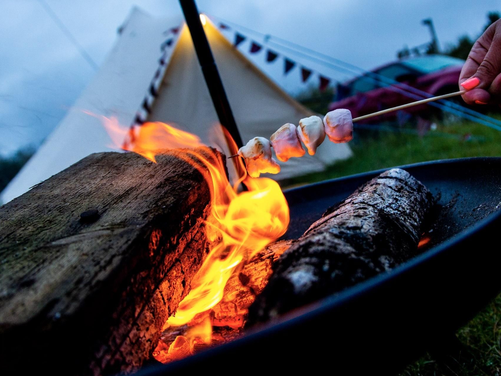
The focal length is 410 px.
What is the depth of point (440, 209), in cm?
52.8
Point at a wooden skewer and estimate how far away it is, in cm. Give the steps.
Pixel: (398, 108)
Edge pixels: (228, 157), (464, 90)
Size in pixels = √((464 - 228)² + (157 - 90)²) = 245 px
Actual size ≈ 25.5 cm
Depth = focal length × actual size / size in pixels = 410 × 25.5 / 245 = 42.7 cm
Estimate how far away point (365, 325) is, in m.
0.281
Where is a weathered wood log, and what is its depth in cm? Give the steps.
Pixel: (349, 245)
Edge pixels: (247, 321), (425, 189)
Size in pixels = √((425 - 247)² + (321 - 189)²) = 222 px
Actual size ≈ 19.5 cm
Depth = focal length × actual size / size in pixels = 410 × 19.5 / 222 = 36.0 cm
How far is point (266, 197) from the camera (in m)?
0.535
